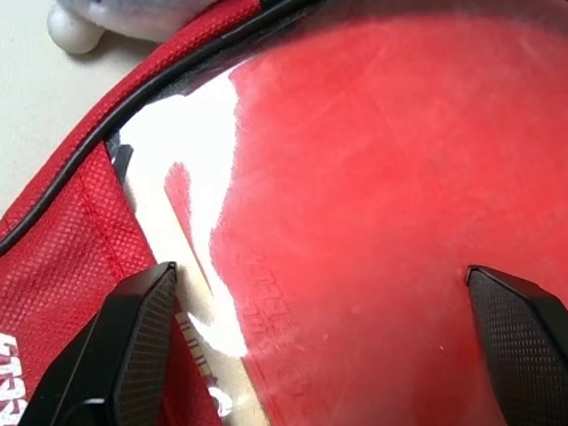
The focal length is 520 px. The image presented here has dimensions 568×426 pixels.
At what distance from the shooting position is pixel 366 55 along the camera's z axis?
153 mm

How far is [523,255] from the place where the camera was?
5.72 inches

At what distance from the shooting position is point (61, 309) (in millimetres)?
119

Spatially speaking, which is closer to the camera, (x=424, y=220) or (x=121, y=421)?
(x=121, y=421)

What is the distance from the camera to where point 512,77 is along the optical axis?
0.499 feet

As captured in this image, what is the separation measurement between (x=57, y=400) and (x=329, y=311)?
0.083 meters

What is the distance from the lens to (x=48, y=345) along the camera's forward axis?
0.116 m

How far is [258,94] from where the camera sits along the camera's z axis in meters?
0.152

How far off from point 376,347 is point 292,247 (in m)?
0.037

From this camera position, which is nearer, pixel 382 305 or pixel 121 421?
pixel 121 421

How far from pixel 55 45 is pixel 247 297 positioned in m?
0.093

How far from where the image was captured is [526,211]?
0.488 feet

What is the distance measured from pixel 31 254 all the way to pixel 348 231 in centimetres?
8.1

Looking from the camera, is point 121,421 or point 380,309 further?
point 380,309

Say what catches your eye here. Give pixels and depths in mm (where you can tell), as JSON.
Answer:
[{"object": "ping-pong paddle", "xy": [450, 197], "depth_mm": 148}, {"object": "open case", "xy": [13, 331]}]

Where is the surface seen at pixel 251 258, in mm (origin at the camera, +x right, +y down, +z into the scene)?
(-9, 13, 149)

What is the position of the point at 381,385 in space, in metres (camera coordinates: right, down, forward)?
(0.027, 0.047, 0.138)

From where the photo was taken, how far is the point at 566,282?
138 millimetres
